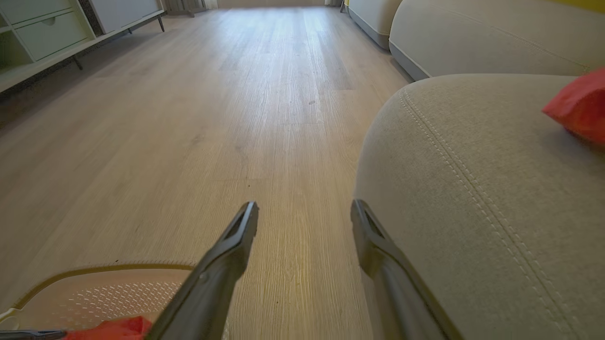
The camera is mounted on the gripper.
[request] If I'm looking through this camera, how far away is the grey seat seen at (472, 189)? (in meters)
[reply] about 0.185 m
[request] Which is the more faraway one, the spot at (423, 193) or the spot at (139, 194)?
[reply] the spot at (139, 194)
[request] camera to the spot at (93, 295) longer than camera to the spot at (57, 115)?
[reply] no
[request] Out of the spot at (186, 66) and the spot at (546, 233), which one is the farther away?
[reply] the spot at (186, 66)
[request] need distance the grey seat seen at (472, 189) to the spot at (139, 194)
(in meters)
[reply] about 0.772 m
[request] The spot at (342, 110) is how far from the camera? (in meters)
[reply] about 0.995 m
[request] how far apart the spot at (546, 233) and the spot at (57, 115)
(in meters)
[reply] about 1.598 m
